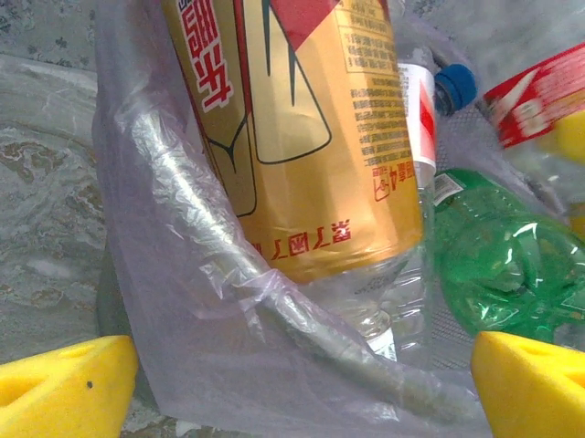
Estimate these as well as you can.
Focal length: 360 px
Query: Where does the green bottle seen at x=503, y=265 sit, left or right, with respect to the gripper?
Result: right
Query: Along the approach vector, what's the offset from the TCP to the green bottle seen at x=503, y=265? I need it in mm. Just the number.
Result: 61
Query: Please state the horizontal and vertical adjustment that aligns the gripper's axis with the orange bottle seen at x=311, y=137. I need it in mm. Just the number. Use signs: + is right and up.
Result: (2, 51)
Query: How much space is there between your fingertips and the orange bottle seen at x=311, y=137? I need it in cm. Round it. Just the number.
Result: 6
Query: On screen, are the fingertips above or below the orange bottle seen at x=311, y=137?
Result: below
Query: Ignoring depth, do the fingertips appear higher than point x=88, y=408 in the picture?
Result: yes
